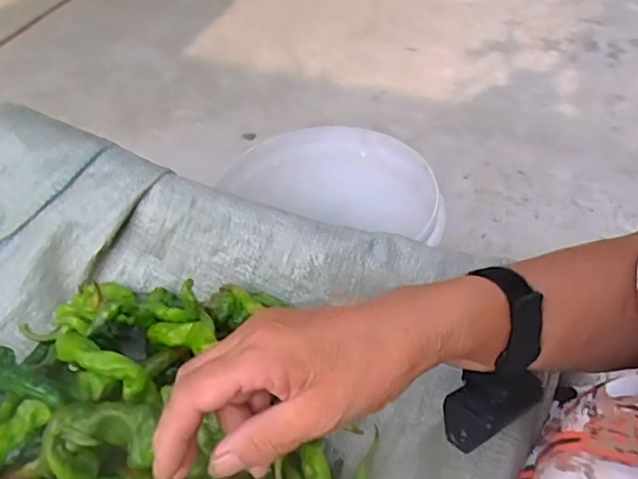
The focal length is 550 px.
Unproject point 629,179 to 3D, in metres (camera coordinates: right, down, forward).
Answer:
(0.815, -0.156, 1.440)

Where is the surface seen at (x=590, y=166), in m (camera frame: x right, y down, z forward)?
(0.723, -0.193, 1.461)

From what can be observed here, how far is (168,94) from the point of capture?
1.831m

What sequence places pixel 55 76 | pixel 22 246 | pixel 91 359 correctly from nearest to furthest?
1. pixel 91 359
2. pixel 22 246
3. pixel 55 76

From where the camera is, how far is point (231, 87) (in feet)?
5.318

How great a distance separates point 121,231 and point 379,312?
0.945 feet

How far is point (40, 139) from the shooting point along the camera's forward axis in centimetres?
47.2

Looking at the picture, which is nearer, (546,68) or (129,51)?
(129,51)

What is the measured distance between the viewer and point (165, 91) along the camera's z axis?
5.992 ft

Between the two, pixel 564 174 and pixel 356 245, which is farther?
pixel 564 174

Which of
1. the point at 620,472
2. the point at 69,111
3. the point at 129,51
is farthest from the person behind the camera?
the point at 129,51

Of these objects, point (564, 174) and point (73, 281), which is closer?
point (73, 281)

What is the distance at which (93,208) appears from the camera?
462 mm

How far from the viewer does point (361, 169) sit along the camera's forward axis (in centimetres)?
69.5

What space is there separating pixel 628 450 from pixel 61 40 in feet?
5.746

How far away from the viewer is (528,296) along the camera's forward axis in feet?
1.000

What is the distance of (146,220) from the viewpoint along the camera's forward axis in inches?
18.82

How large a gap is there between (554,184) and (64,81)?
1313 millimetres

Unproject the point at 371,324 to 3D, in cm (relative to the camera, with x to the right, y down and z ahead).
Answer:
(2.6, 4.2, 27.3)

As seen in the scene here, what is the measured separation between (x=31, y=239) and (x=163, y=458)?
286mm

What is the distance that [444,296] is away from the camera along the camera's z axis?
0.305 metres

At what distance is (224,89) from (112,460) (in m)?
1.394

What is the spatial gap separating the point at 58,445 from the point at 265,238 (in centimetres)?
22.9
